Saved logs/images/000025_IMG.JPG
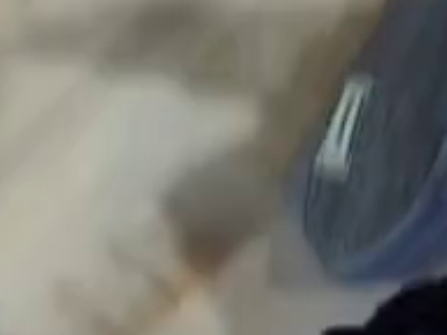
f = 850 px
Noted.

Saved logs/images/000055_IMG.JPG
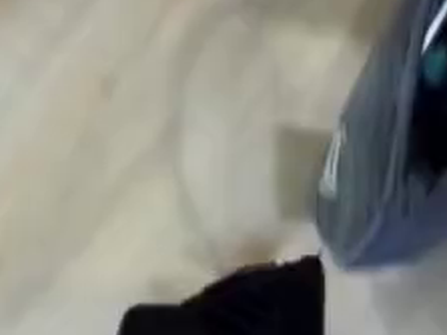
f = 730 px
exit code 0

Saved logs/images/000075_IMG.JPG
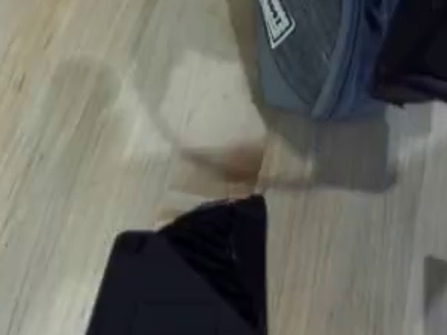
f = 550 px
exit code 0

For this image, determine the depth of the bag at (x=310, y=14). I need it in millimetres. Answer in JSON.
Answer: {"result_mm": 276}
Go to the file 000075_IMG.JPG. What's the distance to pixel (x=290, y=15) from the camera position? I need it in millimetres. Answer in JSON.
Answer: {"result_mm": 289}
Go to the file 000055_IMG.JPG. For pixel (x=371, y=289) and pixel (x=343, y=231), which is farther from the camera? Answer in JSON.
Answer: {"result": "pixel (x=371, y=289)"}
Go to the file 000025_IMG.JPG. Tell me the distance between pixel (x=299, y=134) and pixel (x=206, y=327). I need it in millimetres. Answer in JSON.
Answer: {"result_mm": 100}
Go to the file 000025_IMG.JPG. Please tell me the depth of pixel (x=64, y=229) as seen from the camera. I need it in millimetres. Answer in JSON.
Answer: {"result_mm": 391}
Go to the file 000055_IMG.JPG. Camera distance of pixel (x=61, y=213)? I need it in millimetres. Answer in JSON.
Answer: {"result_mm": 476}
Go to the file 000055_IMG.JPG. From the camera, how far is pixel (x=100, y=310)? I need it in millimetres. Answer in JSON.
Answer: {"result_mm": 476}
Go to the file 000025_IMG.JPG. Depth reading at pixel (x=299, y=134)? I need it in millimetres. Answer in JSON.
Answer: {"result_mm": 391}
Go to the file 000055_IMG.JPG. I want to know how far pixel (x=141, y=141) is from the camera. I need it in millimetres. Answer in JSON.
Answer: {"result_mm": 463}
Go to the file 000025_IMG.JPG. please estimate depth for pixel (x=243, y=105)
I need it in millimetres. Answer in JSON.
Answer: {"result_mm": 391}
